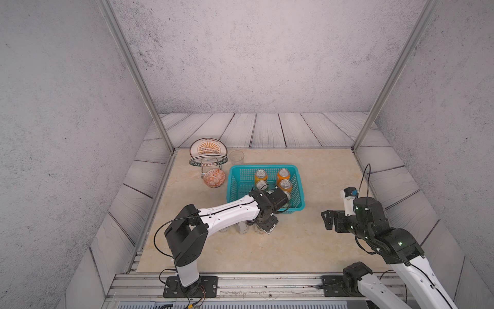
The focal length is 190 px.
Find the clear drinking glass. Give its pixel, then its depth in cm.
(237, 156), 113.5 cm
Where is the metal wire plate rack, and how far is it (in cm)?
(201, 162), 102.7 cm
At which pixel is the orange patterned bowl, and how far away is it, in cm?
(214, 178), 107.7 cm
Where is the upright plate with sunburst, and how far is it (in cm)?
(204, 146), 103.1 cm
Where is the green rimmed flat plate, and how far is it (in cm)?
(206, 160), 100.7 cm
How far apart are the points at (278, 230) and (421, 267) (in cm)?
53.2
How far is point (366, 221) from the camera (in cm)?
52.7
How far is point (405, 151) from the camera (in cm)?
86.7
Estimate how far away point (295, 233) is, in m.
0.88
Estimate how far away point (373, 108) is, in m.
1.04
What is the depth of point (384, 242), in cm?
47.3
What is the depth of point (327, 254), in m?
0.83
